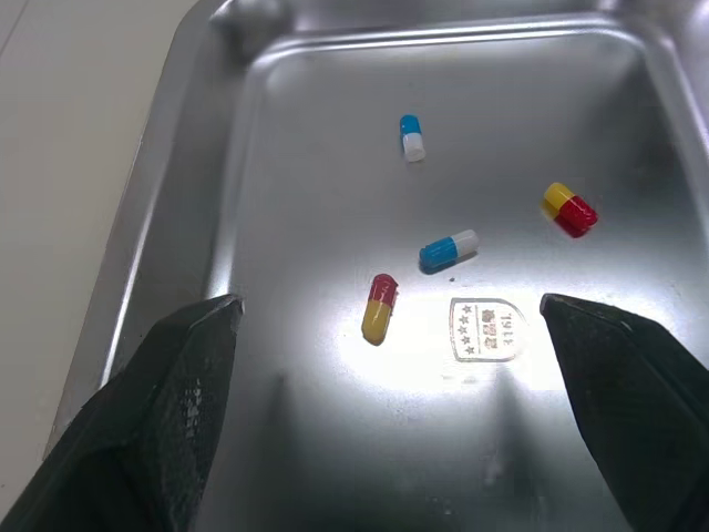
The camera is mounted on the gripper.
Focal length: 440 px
Query: Between the point at <506, 417> and the blue-white capsule at pixel <449, 251>, what's the distance? Give it in cm. Answer in JSON.
Result: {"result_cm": 5.0}
Query: So is the point at <307, 428> further from the camera than 20 centimeters, would you say? Answer in JSON.
Result: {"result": false}
Query: Estimate the distance from the camera to the red-yellow capsule at pixel <377, 307>. Give it in cm. Answer in JSON.
Result: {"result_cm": 13.3}
Query: I'm wondering how far the point at <444, 88> is from the red-yellow capsule at pixel <377, 307>. Give it in cm. Answer in JSON.
Result: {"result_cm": 10.0}
Query: Checking: how far is the point at <307, 428> from the point at <511, 28>? Give it in cm. Answer in JSON.
Result: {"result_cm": 17.7}
Query: Is the blue-white capsule at pixel <449, 251> less than 7 centimeters from the camera? Answer in JSON.
Result: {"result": false}
Query: What distance is the point at <511, 28> from the camera at? Give it in cm. Answer in JSON.
Result: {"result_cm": 18.2}
Query: the point at <428, 202> further from lens than the point at <73, 372>
Answer in JSON.
Result: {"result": true}
